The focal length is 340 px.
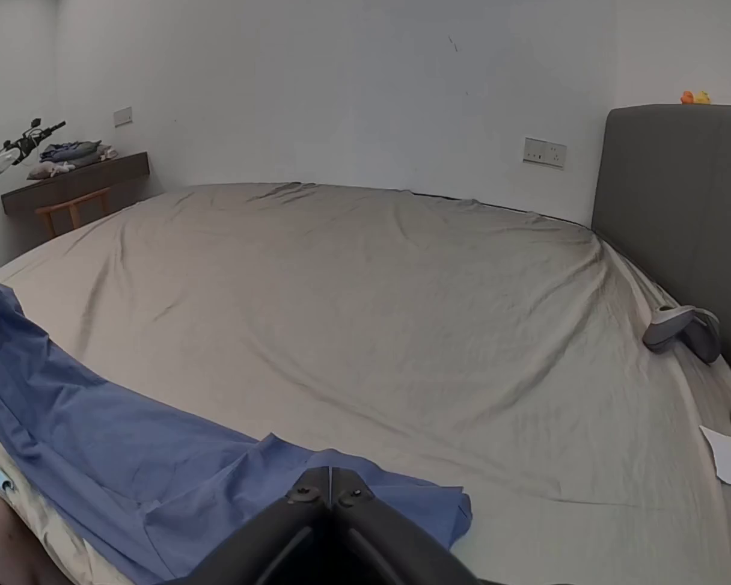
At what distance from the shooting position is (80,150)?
4.446ft

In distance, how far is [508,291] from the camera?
613 millimetres

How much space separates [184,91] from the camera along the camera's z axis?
139.8 cm

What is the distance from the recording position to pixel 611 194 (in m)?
1.02

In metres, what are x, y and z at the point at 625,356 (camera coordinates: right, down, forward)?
(0.416, 0.089, 0.437)

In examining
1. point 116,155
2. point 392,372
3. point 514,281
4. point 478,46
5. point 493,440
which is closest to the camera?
point 493,440

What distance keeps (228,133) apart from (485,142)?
116.7cm

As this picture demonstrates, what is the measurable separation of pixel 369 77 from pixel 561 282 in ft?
3.60

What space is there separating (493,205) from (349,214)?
0.63 metres

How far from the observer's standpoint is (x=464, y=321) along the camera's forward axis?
0.51 meters

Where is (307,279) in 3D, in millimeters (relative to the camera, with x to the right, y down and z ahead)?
(-105, -25, 617)

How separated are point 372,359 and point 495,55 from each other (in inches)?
51.69

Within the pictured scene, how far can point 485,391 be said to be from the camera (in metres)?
0.37

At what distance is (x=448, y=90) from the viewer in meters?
1.20

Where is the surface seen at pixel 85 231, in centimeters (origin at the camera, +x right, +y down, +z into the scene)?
(-103.1, -25.8, 97.4)

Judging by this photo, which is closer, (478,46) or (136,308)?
(136,308)

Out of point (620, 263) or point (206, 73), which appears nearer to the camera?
point (620, 263)

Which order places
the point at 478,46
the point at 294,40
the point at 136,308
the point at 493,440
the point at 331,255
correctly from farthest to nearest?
1. the point at 294,40
2. the point at 478,46
3. the point at 331,255
4. the point at 136,308
5. the point at 493,440

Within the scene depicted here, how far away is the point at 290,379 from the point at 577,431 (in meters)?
0.33

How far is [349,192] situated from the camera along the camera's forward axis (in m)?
1.36

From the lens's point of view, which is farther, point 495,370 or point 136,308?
point 136,308

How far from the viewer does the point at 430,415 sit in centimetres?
33.7

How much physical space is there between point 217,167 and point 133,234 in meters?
0.81
